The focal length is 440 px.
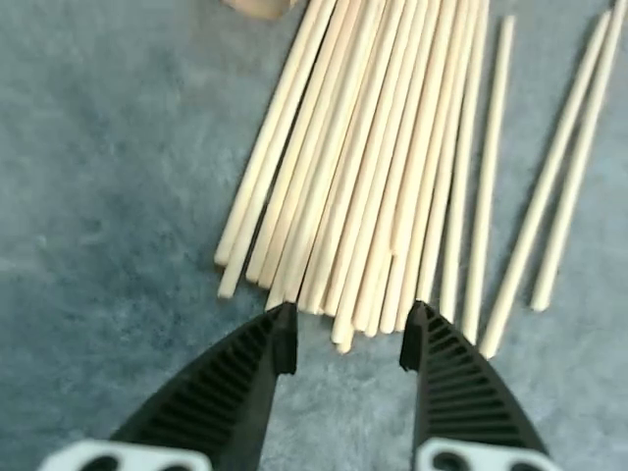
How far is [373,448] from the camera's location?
17.6 centimetres

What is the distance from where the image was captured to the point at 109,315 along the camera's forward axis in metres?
0.176

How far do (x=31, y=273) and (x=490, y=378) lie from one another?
0.173m

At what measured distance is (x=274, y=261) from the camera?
0.617 ft

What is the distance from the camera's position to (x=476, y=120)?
0.239 m

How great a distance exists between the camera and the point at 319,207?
0.196m

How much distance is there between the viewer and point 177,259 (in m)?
0.188

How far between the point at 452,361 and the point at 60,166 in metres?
0.179

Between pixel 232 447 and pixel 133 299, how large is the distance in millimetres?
114

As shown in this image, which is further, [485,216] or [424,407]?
[485,216]

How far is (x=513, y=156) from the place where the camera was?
0.235m

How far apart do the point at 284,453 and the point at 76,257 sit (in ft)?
0.376

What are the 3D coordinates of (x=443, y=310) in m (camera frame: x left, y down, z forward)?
(-0.054, 0.033, 0.196)

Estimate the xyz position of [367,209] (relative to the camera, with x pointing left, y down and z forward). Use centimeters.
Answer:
(-2.1, -1.2, 19.9)

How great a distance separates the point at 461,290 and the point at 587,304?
6.2 cm

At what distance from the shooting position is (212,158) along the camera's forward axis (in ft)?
0.676

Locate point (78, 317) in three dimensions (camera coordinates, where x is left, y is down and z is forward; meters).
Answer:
(0.095, 0.032, 0.174)

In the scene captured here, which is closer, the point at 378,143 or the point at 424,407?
the point at 424,407

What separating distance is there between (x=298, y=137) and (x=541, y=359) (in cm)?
14.9

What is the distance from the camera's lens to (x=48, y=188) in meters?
0.188
